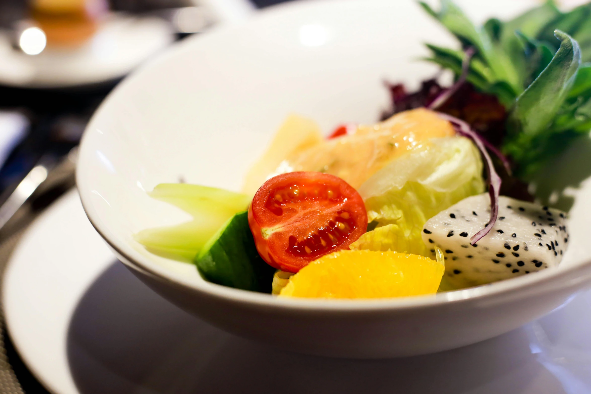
Find the distance between the surface at column 416, row 150 and the camera.
23.7 centimeters

Measure how far the surface at column 502, row 166 and the cherry tomato half at pixel column 305, row 218 are from each other.
7.8 centimeters

How far from the cucumber slice at pixel column 235, row 258 is the lettuce leaf at pixel column 418, row 193?
6.0 centimeters

Estimate depth: the lettuce leaf at pixel column 418, row 193.
23.0 centimeters

Hey, which is nearer the camera, the orange segment or the pale green celery stick at pixel column 201, row 222?
The orange segment

Need depth of the cherry tomato half from the camera.
21.3 centimeters

Could you estimate how far the dragon fruit slice at pixel column 502, row 244 is from the camera?
20.8 centimeters

how much behind the cucumber slice at pixel column 235, row 258 is the surface at column 502, row 166
3.4 centimeters

